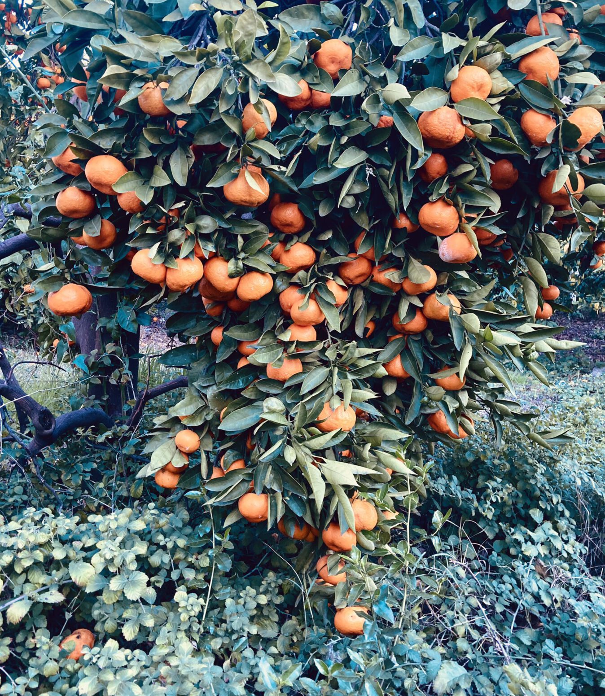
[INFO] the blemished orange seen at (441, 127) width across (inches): 2.8
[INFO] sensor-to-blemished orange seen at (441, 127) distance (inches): 37.5
